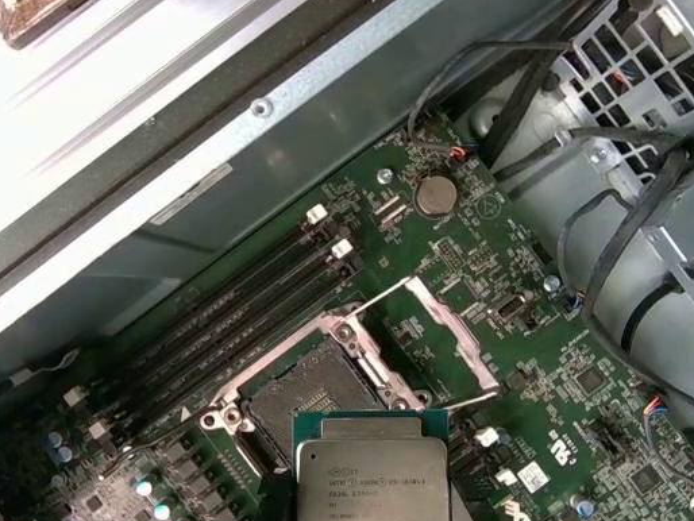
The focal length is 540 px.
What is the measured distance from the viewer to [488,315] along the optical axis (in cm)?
27.2

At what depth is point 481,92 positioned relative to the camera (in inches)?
11.52

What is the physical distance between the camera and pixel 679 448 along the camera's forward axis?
0.885 ft

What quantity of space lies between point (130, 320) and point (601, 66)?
0.261 m

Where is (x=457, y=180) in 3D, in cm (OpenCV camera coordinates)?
(5.6, -4.1, 27.5)

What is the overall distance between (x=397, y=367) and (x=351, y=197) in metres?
0.090

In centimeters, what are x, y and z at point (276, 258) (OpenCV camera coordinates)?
(-3.6, -0.1, 27.1)

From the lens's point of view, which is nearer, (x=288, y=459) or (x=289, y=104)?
(x=289, y=104)

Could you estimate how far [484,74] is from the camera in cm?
29.2

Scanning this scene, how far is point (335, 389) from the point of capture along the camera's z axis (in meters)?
0.267

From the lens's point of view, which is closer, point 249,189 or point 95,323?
point 249,189

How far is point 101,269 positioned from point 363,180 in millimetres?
141

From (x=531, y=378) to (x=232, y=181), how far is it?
0.597 ft

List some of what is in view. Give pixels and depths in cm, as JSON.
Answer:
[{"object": "cpu cover", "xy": [459, 334], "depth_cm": 25.5}, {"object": "green motherboard", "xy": [583, 384], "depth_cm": 27.1}]

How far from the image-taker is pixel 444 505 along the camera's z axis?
140mm

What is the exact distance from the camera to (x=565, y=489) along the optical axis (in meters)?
0.268

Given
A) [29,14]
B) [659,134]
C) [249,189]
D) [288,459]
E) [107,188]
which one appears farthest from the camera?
[29,14]

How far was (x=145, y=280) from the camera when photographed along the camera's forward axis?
0.236 meters
